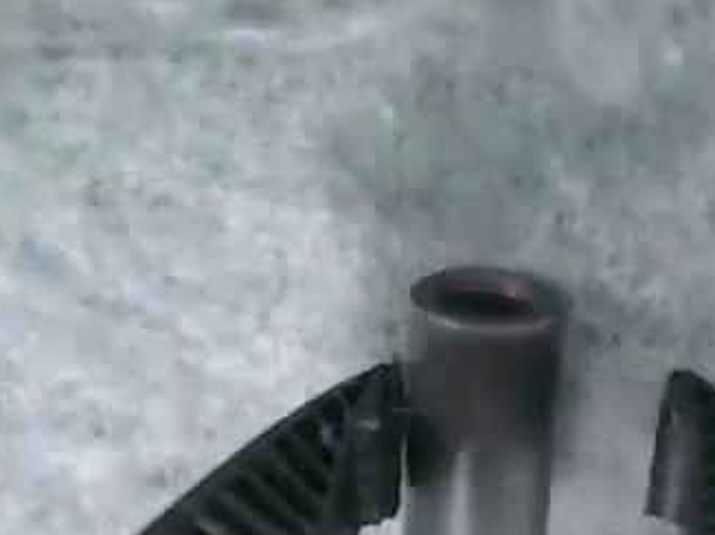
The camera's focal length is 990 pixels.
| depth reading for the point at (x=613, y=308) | 4.6 in |
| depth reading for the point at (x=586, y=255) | 4.6 in |
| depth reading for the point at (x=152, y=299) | 5.0 in |
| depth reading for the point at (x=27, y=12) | 4.6 in |
